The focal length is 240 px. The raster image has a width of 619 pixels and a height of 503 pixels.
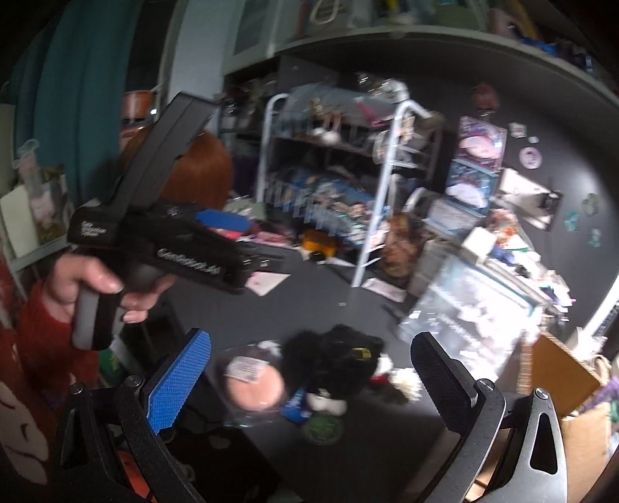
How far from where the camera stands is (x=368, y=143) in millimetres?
384

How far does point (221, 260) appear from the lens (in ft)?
0.371

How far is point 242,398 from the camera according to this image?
240 mm

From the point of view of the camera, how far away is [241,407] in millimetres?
239

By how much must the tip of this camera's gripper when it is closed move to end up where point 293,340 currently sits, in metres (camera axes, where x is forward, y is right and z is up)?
(0.218, -0.025, -0.080)

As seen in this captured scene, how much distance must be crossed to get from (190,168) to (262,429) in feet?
1.307

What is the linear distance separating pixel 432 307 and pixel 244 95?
0.907 meters

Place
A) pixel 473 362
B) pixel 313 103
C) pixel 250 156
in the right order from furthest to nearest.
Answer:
pixel 250 156, pixel 313 103, pixel 473 362

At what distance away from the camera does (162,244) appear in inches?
4.39

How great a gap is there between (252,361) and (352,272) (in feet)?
1.066

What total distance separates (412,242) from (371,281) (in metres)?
0.125

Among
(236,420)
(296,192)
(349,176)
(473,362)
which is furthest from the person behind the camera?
(296,192)

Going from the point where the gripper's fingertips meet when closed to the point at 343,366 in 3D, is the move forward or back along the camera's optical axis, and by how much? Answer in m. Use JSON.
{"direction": "forward", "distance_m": 0.120}

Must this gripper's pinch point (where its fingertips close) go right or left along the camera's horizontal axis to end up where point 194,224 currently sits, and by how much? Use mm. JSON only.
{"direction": "left", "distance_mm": 70}

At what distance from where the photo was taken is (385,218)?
0.473m

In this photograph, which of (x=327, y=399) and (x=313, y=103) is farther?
(x=313, y=103)

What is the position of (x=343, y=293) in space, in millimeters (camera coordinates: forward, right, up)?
(461, 68, -59)

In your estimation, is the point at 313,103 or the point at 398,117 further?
the point at 313,103

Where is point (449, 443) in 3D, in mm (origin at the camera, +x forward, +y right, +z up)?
(166, 150, -193)

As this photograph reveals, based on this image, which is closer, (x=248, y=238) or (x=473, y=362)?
(x=473, y=362)

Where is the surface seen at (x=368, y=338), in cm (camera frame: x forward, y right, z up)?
(28.9, 7.7, -9.6)

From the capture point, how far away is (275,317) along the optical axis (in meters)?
0.383

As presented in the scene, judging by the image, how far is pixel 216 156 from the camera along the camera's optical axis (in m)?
0.375

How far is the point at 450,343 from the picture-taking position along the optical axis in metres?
0.332

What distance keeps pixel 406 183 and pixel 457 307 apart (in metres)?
0.287

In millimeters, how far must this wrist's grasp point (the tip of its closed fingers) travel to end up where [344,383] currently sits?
152

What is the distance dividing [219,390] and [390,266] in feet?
1.387
